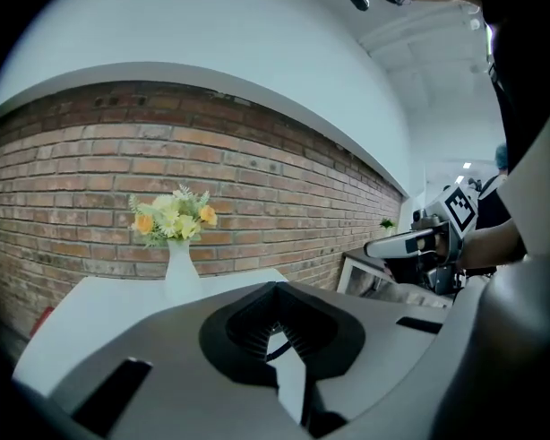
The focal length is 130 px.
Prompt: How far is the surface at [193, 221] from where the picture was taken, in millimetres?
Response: Around 273 millimetres.

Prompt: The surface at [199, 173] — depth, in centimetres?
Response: Around 39.9 centimetres.

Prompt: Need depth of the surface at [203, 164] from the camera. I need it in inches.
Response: Around 15.8 inches.

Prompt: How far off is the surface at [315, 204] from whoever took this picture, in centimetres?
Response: Around 68.8 centimetres.

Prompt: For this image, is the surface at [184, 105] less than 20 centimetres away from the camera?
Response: No.

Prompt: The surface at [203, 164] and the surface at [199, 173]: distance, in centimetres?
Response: Around 3.4 centimetres.

